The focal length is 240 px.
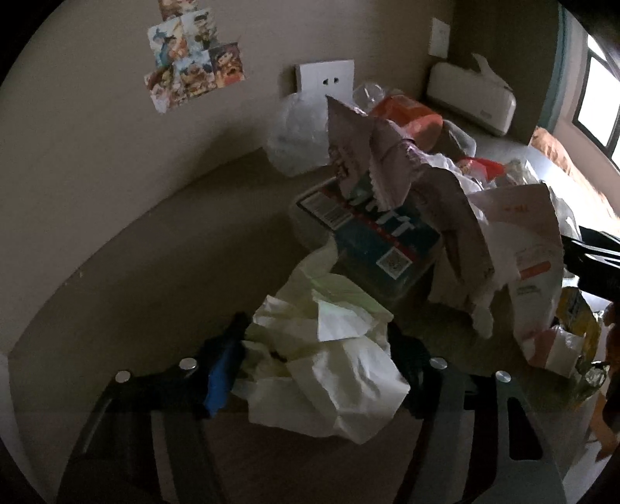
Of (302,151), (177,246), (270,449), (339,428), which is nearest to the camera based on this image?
(339,428)

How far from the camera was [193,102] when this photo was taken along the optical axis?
0.506 ft

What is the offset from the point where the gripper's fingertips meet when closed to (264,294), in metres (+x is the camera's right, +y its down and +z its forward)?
(-0.027, -0.014, 0.008)

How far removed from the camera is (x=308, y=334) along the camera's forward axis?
8.2 cm

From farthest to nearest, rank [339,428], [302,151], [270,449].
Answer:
[302,151] → [270,449] → [339,428]

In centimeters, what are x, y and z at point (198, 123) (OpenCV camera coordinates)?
(-10.0, -12.1, 17.2)

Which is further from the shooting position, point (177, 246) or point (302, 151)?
point (302, 151)

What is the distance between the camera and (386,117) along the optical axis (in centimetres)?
18.7

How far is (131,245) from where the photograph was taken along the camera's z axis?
0.165 meters

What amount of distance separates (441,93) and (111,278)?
54.8 cm

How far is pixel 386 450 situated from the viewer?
85mm

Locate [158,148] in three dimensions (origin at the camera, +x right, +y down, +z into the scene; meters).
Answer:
(-0.132, -0.096, 0.160)

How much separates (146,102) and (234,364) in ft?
0.649

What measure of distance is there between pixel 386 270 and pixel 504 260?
0.218ft

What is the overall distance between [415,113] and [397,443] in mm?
243

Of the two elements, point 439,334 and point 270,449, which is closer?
point 270,449

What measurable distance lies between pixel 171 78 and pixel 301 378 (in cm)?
22.0

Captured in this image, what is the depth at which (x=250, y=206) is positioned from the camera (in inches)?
7.15

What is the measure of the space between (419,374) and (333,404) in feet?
0.103

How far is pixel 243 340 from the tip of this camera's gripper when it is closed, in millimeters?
44

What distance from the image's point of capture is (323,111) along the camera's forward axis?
0.574ft

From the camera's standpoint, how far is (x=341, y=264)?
12.7 cm

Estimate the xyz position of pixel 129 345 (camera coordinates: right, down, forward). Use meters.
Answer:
(-0.121, 0.057, 0.117)

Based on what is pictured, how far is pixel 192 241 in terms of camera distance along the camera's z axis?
0.539 feet

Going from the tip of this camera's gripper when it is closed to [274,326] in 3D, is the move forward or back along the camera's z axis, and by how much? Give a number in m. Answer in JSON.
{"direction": "back", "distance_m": 0.038}

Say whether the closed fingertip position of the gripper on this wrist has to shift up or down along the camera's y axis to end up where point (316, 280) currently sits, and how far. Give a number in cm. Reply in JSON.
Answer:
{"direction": "up", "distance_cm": 2.6}
